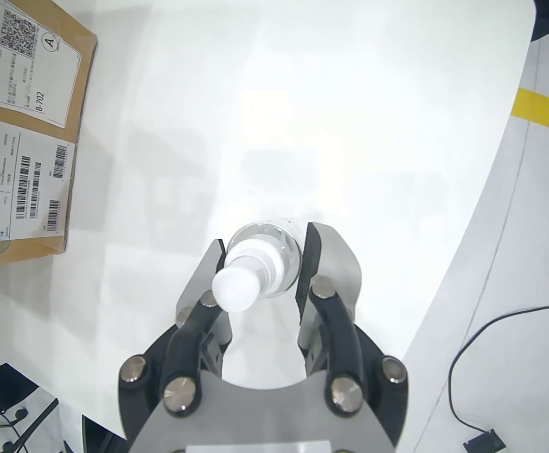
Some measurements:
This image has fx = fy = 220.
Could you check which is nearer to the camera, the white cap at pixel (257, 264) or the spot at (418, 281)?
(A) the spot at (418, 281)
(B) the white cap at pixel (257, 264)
B
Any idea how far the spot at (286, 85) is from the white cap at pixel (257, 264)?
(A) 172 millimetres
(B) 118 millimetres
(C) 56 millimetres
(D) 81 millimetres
A
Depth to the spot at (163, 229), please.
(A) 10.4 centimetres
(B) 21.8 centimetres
B
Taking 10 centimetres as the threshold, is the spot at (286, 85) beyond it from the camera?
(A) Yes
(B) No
A
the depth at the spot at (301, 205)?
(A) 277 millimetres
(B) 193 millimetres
B
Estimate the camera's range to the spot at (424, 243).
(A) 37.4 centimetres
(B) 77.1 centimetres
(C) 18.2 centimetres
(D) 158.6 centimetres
C
